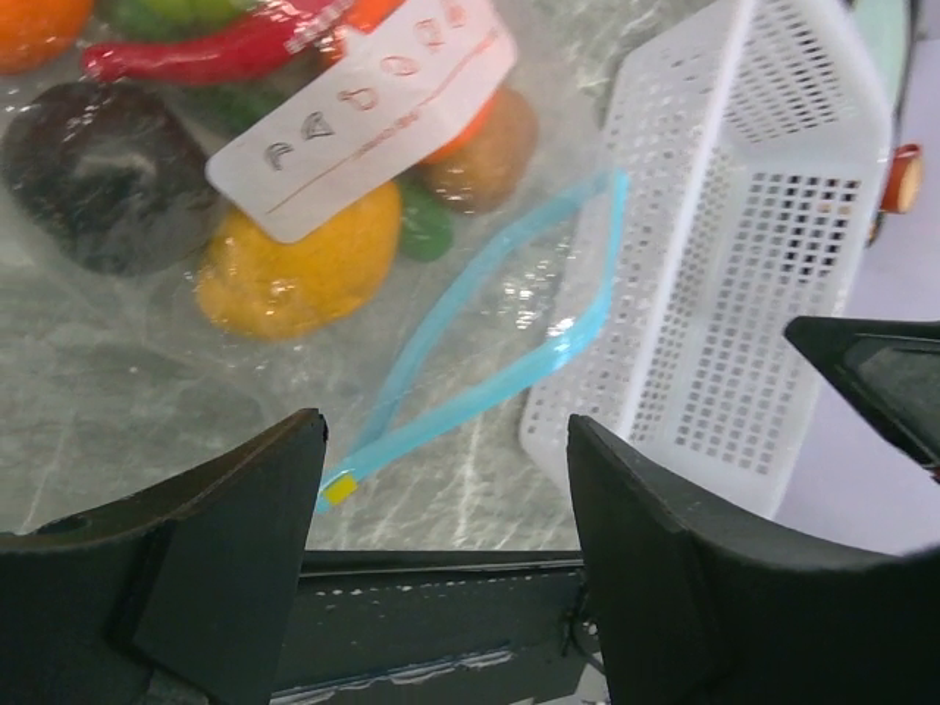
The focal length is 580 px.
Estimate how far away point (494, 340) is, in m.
0.368
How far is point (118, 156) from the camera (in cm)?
16.9
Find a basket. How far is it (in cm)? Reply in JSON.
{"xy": [749, 128], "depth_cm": 45.3}
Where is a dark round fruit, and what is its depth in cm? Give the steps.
Location: (103, 168)
Endpoints: (47, 232), (178, 123)
Size in the image = √((178 − 47)² + (232 − 123)²) = 170 px
Real size ≈ 5.1 cm
Depth = focal length × real size / size in the image = 580 × 5.1 / 170 = 17.4 cm
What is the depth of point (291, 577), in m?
0.124
